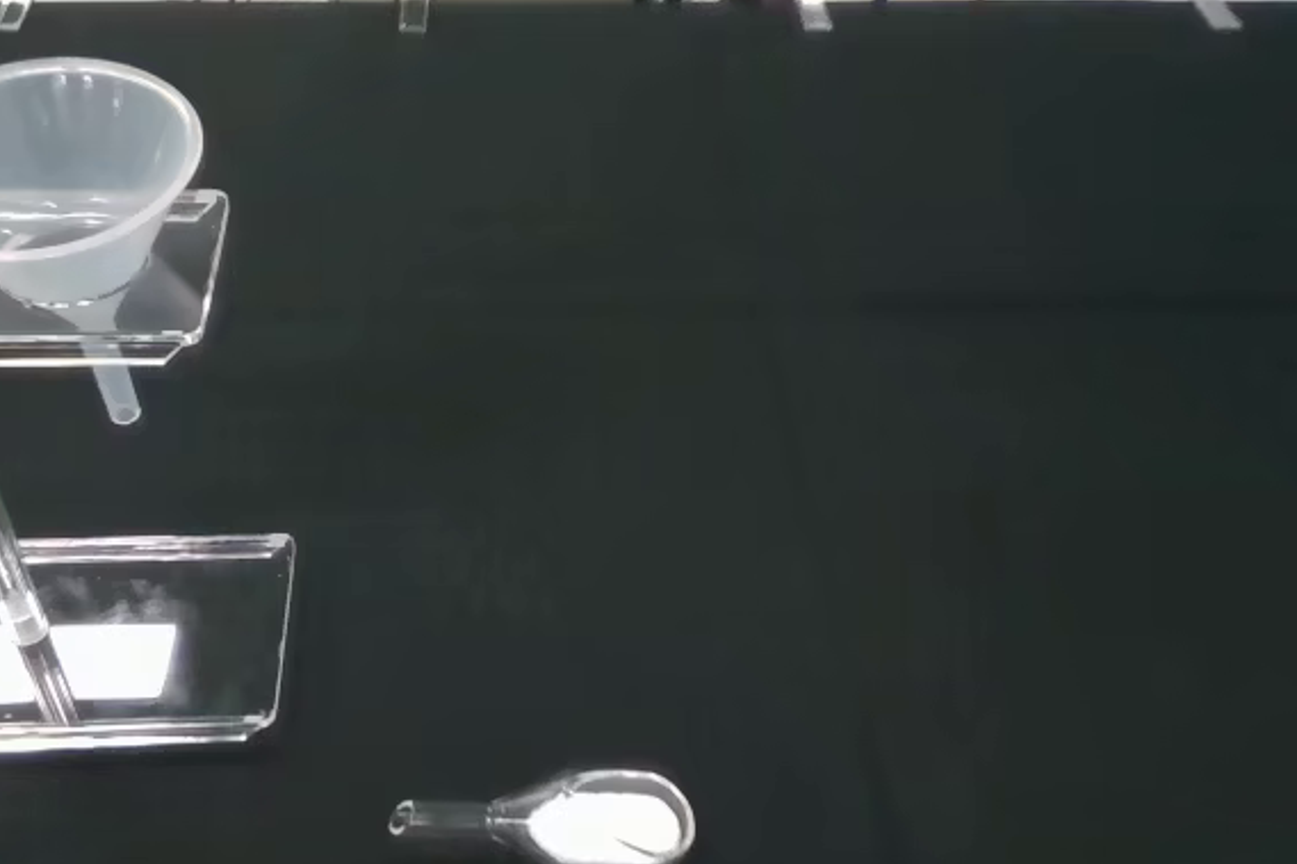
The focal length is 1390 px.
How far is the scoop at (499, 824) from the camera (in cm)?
49.5
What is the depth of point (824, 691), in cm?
54.8
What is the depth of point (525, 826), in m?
0.494
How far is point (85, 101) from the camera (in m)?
0.425
